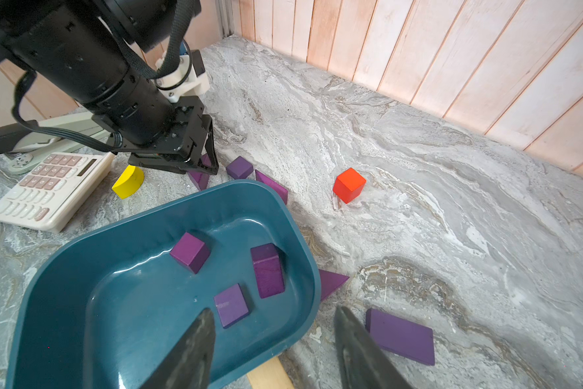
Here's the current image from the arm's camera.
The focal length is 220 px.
1. In 3D, how far are the fingertips from the teal storage bin at 128,307 (inches)? A rough figure will do.
9 inches.
2. What distance is the flat slab at 399,337 from the robot's fingertips (inches)? A rough figure will do.
8 inches.
3. What up/down adjustment of the end effector, in its own frame, centers it on the tan wooden block at 271,375 (inches)? A rough figure will do.
Down by 5 inches.
